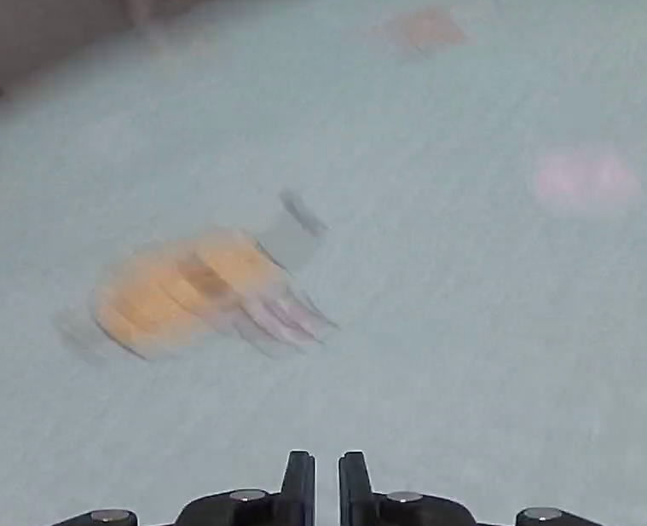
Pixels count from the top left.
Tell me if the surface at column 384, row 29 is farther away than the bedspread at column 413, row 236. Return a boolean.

true

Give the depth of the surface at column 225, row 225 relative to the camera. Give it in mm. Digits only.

329

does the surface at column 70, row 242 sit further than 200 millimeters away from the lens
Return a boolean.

true

